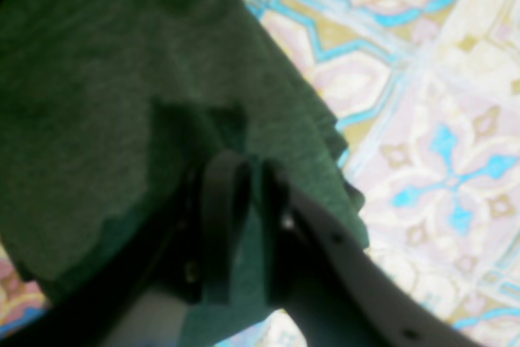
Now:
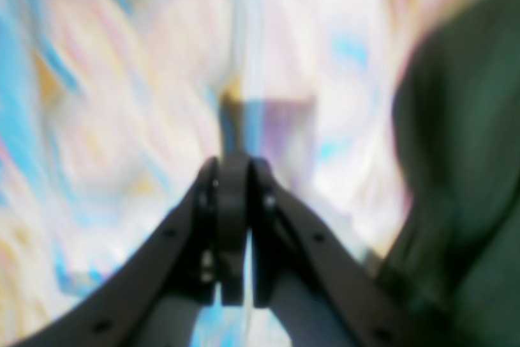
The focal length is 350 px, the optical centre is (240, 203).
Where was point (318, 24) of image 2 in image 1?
[465, 100]
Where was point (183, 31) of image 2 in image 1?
[374, 59]
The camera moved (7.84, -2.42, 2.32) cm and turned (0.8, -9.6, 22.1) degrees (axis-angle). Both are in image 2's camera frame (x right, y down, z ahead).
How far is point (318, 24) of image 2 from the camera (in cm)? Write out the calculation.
Same point in image 1: (465, 100)
Lens distortion: small
With the camera's turn undone = (465, 100) rotated by (-0.8, 9.6, -22.1) degrees = (491, -5)
Shift in x = 491 - 318 = 173 px
Pixels from centre = 491 - 240 = 251 px
Depth = (focal length × move right - pixels from centre × move ahead) / shift = (350 × 7.84 - 251 × 2.32) / 173 = (2744 - 582.32) / 173 = 2161.68 / 173 = 12.5 cm
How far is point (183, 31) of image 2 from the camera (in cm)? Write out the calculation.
Same point in image 1: (374, 59)
Lens distortion: small
With the camera's turn undone = (374, 59) rotated by (-0.8, 9.6, -22.1) degrees = (374, 1)
Shift in x = 374 - 183 = 191 px
Pixels from centre = 374 - 240 = 134 px
Depth = (focal length × move right - pixels from centre × move ahead) / shift = (350 × 7.84 - 134 × 2.32) / 191 = (2744 - 310.88) / 191 = 2433.12 / 191 = 12.7 cm
